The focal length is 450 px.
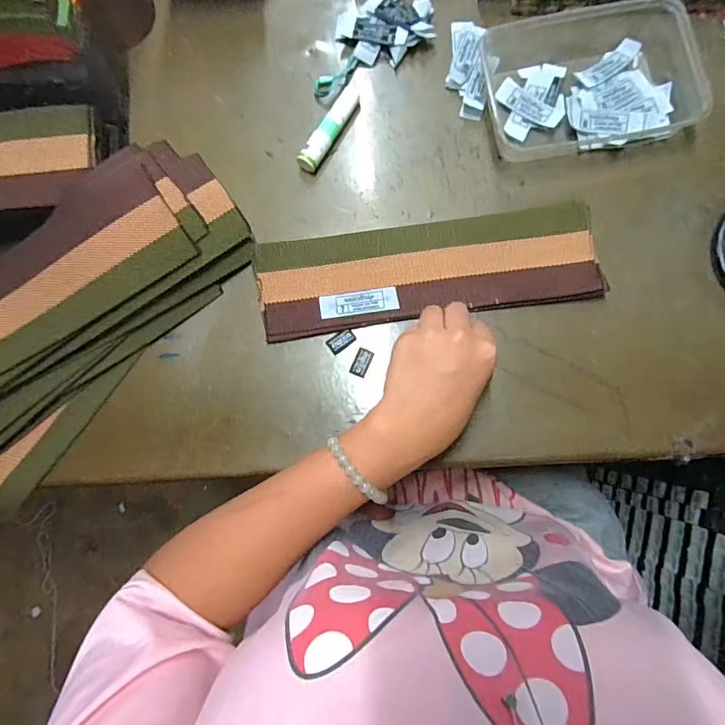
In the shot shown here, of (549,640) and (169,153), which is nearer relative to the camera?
(549,640)

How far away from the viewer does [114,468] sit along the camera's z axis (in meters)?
0.379

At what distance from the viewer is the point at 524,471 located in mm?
478

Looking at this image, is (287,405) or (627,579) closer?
(287,405)

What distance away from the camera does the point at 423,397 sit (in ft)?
0.951

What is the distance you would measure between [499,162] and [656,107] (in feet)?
0.445

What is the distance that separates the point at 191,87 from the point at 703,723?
565mm

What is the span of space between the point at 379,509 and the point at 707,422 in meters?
0.288

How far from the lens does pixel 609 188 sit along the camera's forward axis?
0.393 metres

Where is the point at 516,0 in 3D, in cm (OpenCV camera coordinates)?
(14.1, -33.2, 41.4)

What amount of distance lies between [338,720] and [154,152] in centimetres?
39.1

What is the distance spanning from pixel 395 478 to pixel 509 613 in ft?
0.320

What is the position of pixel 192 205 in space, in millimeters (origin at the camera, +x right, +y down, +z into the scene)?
(-136, -126, 361)

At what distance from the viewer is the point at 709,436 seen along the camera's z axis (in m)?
0.357

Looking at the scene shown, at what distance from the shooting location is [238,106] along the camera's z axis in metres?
0.420

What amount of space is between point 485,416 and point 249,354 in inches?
7.97

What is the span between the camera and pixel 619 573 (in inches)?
16.82

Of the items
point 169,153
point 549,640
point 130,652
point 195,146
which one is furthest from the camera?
point 195,146

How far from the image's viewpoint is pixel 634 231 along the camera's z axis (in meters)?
0.385

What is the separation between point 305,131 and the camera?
1.362 ft

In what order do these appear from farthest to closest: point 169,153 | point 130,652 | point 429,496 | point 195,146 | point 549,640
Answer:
point 429,496, point 195,146, point 169,153, point 130,652, point 549,640

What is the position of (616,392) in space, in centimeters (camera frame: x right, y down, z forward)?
(20.6, 2.5, 36.6)

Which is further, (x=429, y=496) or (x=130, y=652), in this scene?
(x=429, y=496)
